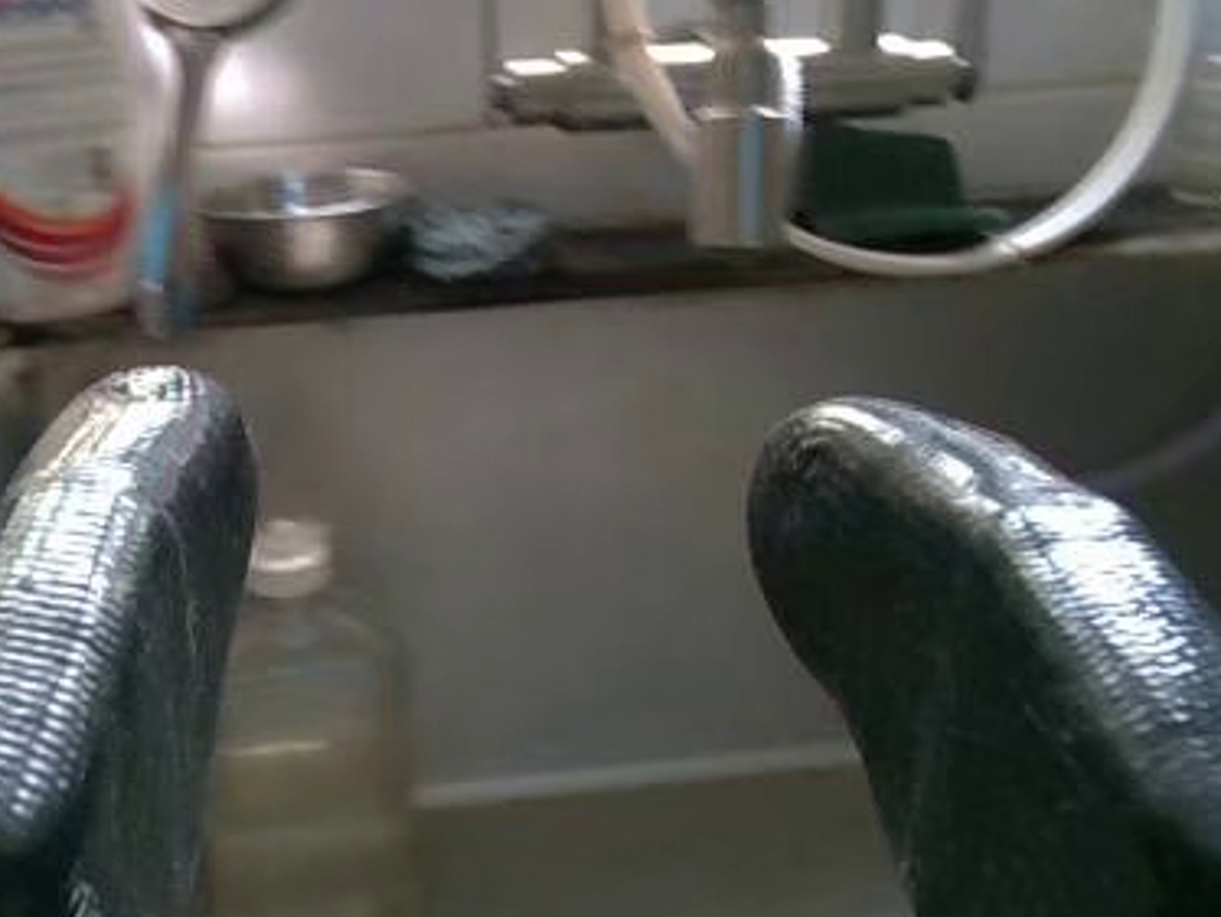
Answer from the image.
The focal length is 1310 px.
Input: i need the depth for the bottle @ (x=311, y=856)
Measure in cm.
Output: Roughly 49.5 centimeters.
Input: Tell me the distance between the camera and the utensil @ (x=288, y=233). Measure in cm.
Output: Roughly 48.9 centimeters.
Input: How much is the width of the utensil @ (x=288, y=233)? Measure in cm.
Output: Roughly 7.1 centimeters.
